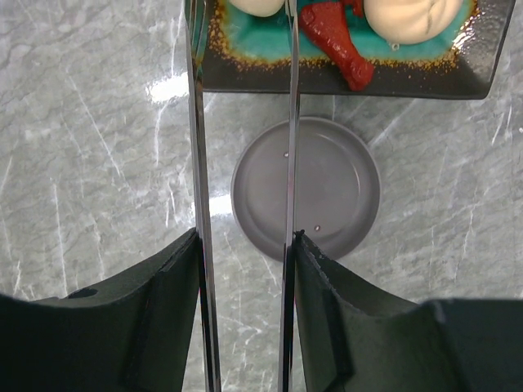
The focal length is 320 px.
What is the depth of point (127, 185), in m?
0.274
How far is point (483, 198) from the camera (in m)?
0.266
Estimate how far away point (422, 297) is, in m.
0.301
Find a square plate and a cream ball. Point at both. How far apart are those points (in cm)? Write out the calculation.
Square plate: at (453, 65), depth ≈ 21.7 cm
Cream ball: at (407, 22), depth ≈ 19.1 cm
Gap in the image plane ≈ 4.6 cm
Depth gap = 21.7 − 19.1 = 2.6 cm
Total distance = √(gap in the image plane² + depth gap²) = √(4.6² + 2.6²) = 5.3 cm
